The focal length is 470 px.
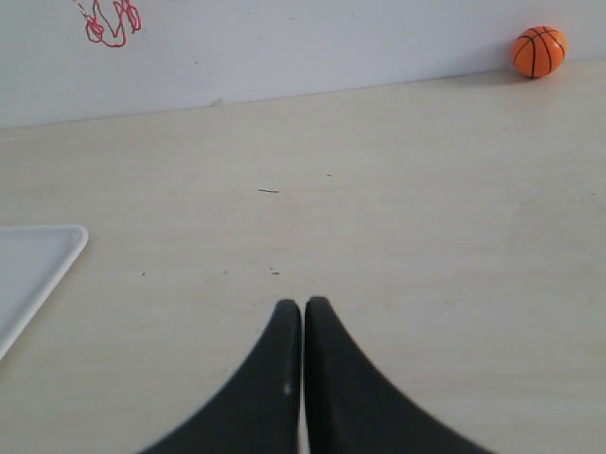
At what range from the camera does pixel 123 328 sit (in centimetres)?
34.8

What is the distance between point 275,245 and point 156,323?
4.47 inches

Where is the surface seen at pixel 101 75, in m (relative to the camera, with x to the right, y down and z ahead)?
(-0.288, -0.192, 0.679)

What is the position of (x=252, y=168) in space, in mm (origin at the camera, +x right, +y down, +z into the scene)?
(-55, -44, 521)

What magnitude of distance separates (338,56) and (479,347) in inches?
18.33

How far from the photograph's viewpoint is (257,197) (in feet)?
1.54

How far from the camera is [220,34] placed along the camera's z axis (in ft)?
2.09

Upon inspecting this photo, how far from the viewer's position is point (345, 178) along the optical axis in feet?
1.55

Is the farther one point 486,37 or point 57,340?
point 486,37

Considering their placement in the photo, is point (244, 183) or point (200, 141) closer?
point (244, 183)

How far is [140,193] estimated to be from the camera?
50.9 cm

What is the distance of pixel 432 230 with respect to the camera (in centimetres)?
38.6

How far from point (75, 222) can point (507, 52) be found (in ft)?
1.88

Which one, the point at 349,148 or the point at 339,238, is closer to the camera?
the point at 339,238

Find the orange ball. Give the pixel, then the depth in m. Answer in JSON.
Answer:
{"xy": [539, 50], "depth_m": 0.578}

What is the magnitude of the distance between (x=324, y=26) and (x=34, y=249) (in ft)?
1.43

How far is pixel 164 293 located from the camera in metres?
0.37

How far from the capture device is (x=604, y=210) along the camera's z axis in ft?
1.23
